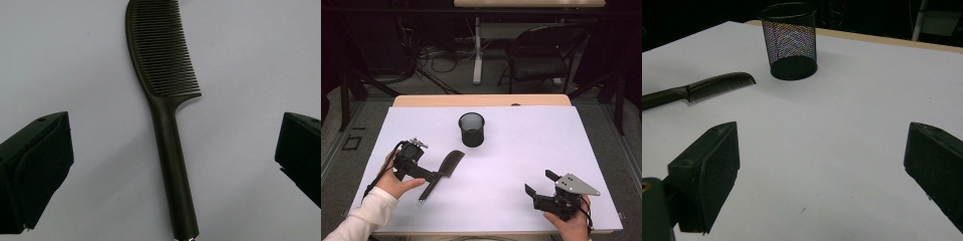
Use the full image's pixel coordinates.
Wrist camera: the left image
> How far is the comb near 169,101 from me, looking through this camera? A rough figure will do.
176 mm
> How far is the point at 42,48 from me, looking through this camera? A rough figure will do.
183 mm
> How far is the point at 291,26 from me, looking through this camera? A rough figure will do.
212 mm
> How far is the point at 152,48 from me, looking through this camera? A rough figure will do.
188 mm
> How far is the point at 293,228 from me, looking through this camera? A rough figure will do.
180 mm
